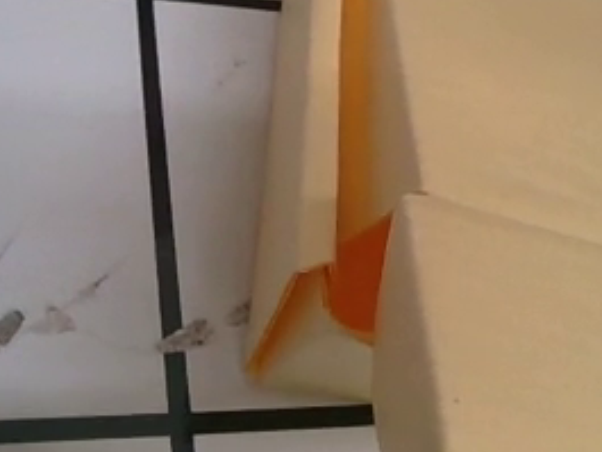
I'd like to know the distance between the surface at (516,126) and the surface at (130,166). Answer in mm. 77
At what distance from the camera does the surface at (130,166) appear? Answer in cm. 17.7
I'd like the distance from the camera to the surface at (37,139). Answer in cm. 17.3
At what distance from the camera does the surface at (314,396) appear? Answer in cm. 16.4
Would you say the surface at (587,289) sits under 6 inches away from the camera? yep
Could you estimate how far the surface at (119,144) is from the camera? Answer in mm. 178
